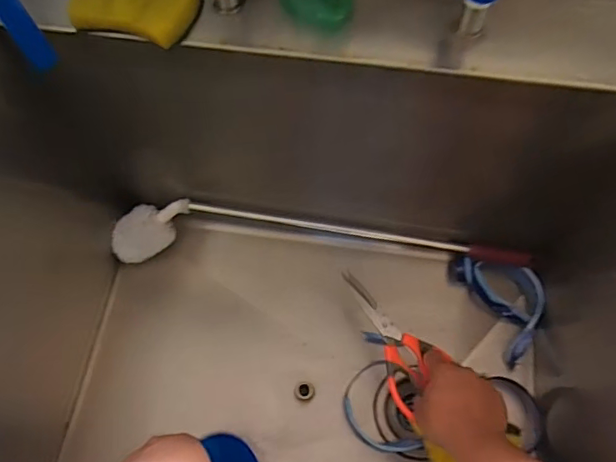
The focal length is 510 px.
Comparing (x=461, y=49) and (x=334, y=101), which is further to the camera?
(x=334, y=101)

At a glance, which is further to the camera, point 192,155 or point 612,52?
point 192,155

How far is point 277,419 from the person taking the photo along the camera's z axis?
66.5 cm

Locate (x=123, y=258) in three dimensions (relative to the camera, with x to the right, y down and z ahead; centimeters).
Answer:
(-25.7, 3.8, 71.5)

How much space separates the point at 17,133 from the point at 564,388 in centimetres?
70.0

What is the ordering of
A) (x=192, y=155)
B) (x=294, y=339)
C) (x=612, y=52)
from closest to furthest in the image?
(x=612, y=52), (x=294, y=339), (x=192, y=155)

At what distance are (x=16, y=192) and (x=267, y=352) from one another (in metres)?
0.363

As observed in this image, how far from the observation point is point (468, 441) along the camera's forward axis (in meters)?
0.457

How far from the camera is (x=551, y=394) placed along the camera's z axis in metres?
0.654

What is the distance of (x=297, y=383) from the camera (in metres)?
0.684

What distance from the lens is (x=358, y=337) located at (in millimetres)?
727

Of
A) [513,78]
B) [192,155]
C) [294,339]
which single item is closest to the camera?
[513,78]

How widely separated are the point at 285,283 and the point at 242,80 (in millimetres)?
352

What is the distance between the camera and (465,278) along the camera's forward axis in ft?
2.314

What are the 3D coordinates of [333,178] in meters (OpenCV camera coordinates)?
(0.045, -0.093, 0.911)

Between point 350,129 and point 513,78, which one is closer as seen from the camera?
point 513,78

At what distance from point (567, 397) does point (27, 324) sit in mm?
655

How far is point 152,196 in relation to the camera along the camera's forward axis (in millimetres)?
776

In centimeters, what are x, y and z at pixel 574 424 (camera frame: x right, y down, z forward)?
(31.5, 22.9, 60.2)

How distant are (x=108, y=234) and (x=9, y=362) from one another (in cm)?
21.2

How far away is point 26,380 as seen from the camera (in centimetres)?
59.2

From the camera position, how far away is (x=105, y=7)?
0.424 meters

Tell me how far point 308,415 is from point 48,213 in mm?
411
